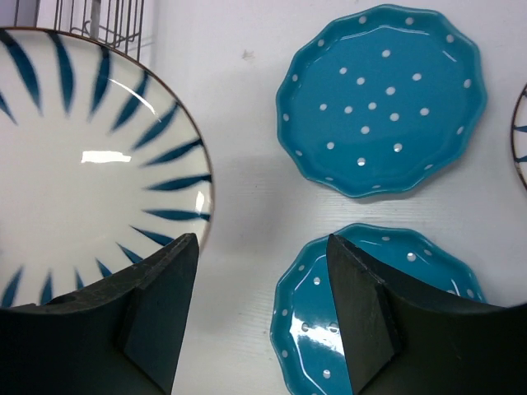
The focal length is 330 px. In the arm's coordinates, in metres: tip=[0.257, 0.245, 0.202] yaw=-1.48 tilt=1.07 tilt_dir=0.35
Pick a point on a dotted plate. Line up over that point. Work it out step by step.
Dotted plate: pixel (306, 341)
Spot straight below the gripper: (346, 244)
Offset right in the image ≈ -0.042 m
Offset up in the image ≈ -0.097 m
Image right, in the arm's axes = (cos(yaw), sin(yaw)) = (cos(-1.48), sin(-1.48)) = (0.091, -0.996)
Image up, in the arm's axes = (-sin(yaw), cos(yaw)) = (0.996, 0.091)
Move = offset right × image right + offset up × image up = -0.042 × (0.091, -0.996) + (-0.097) × (0.996, 0.091) = (-0.100, 0.033) m
Target = tip + move = (0.257, 0.245) + (-0.100, 0.033) = (0.157, 0.278) m
Distance to move = √((-0.100)² + 0.033²) = 0.105 m
Lined up already (within 0.02 m)? 0.105 ≥ 0.02, so no
